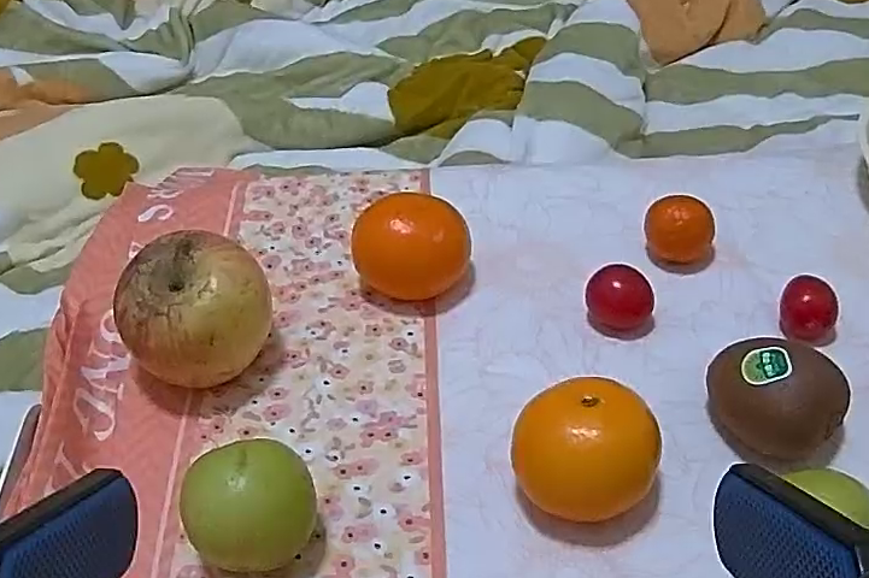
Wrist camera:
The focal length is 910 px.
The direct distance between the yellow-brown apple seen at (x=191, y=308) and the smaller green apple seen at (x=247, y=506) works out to 10.0 cm.
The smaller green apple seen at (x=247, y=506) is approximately 5.2 cm in width.
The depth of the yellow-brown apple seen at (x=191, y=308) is 37.8 cm.
